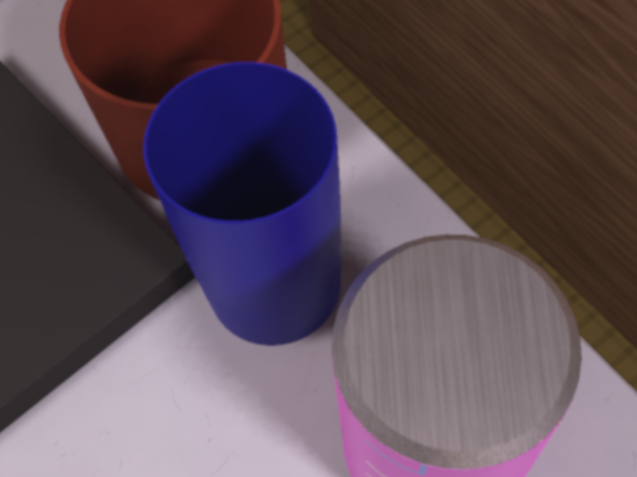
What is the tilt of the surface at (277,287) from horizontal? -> Around 89 degrees
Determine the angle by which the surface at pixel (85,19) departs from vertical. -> Around 1 degree
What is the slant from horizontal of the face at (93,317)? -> Around 0 degrees
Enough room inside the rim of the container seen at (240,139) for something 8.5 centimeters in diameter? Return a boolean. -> False
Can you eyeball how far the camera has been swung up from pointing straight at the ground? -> Around 28 degrees
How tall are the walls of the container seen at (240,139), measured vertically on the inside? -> Around 10.7 centimeters
